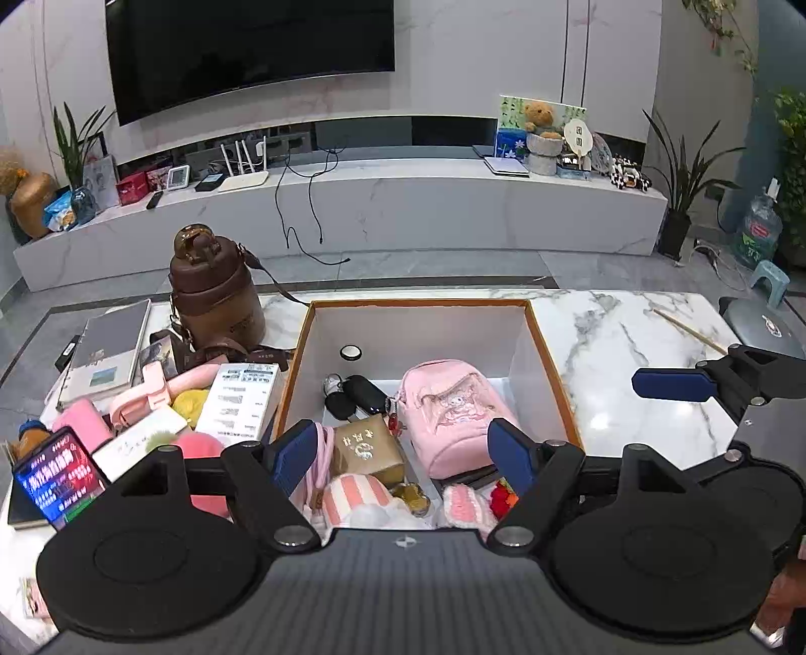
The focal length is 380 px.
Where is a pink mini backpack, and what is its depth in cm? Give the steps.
Location: (449, 403)
Edge pixels: (408, 431), (500, 397)
Size in the image = √((500 - 408)² + (431 - 397)²) = 98 px
True size ≈ 8.4 cm
Depth = focal length × true size / size in the image = 380 × 8.4 / 98 = 32.6 cm
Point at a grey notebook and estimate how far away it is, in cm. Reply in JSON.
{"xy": [102, 367], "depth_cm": 41.7}
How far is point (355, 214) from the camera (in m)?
1.329
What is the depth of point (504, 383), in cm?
41.7
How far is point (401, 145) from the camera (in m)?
1.403
